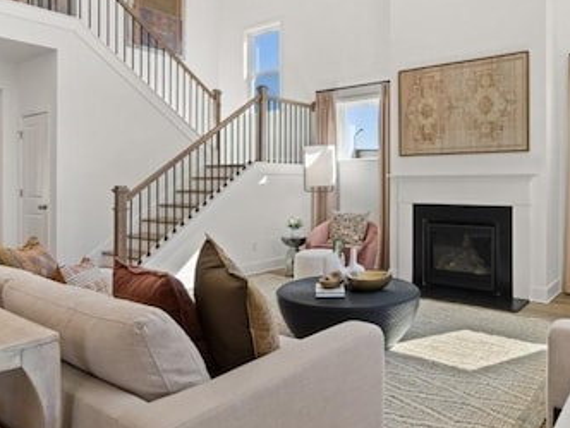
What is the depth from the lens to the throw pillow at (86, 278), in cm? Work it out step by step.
Opposite edges: (59, 267), (111, 281)
True span across the line of sight ≈ 25.5 cm
Apparent span = √((111 - 59)² + (281 - 267)²) = 54 px
Focal length ≈ 480 px
Distance = focal length · true span / apparent span = 480 · 25.5 / 54 = 226.7 cm
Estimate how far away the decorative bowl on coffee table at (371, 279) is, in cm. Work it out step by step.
Opposite edges: (345, 279), (391, 279)
True span across the line of sight ≈ 31.0 cm
Apparent span = 391 - 345 = 46 px
Distance = focal length · true span / apparent span = 480 · 31.0 / 46 = 323.5 cm
